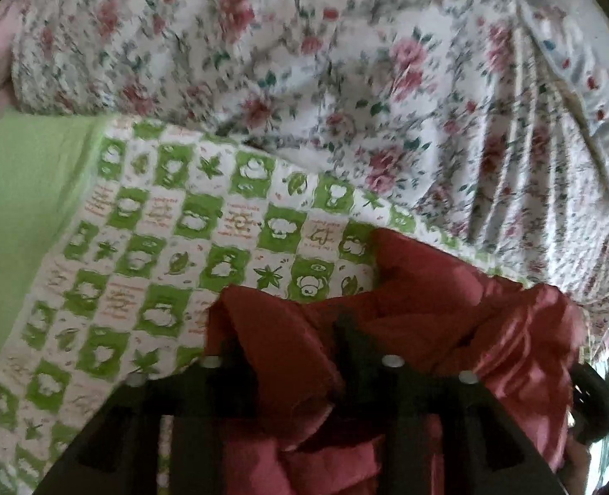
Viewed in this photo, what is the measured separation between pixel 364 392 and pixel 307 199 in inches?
7.84

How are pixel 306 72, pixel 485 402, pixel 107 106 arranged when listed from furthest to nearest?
1. pixel 107 106
2. pixel 306 72
3. pixel 485 402

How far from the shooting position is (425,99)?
0.594 ft

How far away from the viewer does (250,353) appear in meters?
0.085

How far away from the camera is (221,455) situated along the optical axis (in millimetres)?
44

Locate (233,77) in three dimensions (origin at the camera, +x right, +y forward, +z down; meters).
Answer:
(-0.062, 0.184, -0.148)

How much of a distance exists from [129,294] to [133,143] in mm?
156

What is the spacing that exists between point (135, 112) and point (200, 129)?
9.2cm

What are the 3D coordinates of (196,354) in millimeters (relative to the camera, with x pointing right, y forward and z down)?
(-85, 180, 85)

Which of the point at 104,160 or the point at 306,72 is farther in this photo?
the point at 104,160

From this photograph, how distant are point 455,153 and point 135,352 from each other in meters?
0.346

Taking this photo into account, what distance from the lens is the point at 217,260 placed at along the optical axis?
22.8 cm

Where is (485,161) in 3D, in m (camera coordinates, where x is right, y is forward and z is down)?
(0.201, 0.222, -0.094)

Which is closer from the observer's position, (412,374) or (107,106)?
(412,374)

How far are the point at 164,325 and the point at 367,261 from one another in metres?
0.205

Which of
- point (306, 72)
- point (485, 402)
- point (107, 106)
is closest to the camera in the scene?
point (485, 402)

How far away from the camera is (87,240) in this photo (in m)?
0.193

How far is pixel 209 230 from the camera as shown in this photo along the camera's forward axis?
23.6 centimetres

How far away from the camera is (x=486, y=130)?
0.193 metres

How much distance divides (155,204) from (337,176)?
18.8 centimetres

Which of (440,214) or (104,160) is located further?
(440,214)

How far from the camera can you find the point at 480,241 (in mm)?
312

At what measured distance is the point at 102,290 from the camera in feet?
0.579
